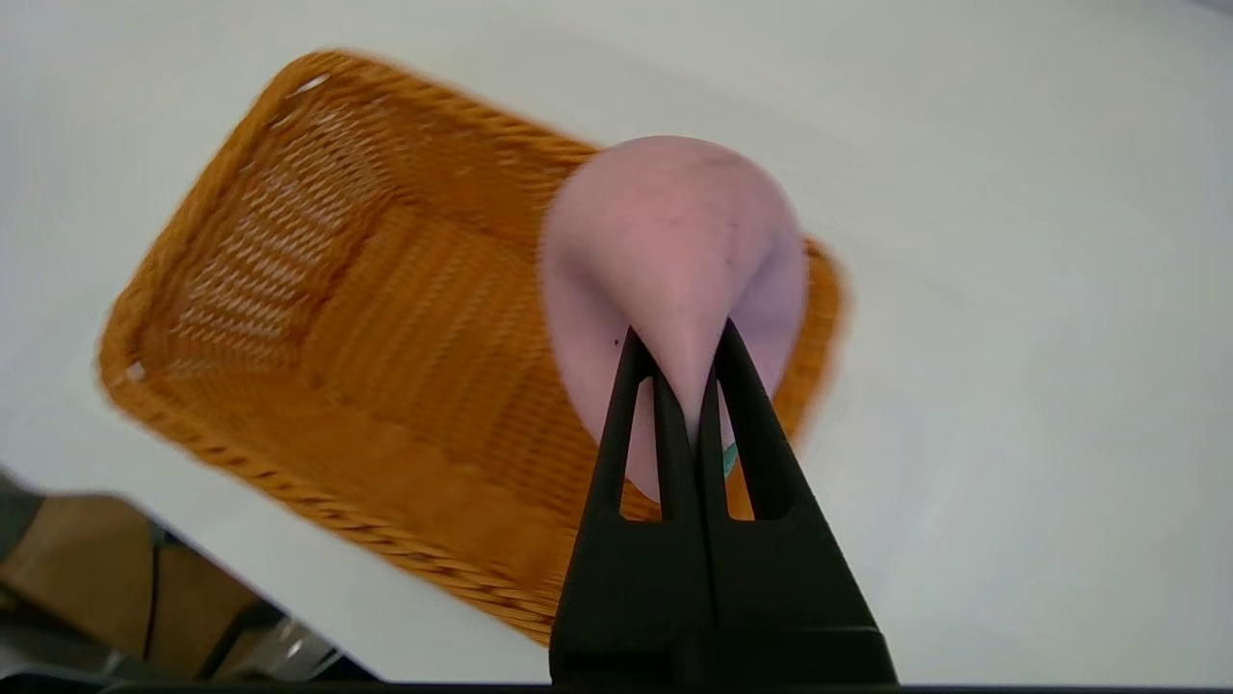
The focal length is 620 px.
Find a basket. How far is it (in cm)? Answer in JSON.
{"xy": [318, 317], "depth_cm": 35.3}
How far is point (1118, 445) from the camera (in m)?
0.312
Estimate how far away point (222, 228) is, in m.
0.296
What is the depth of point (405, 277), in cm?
35.9
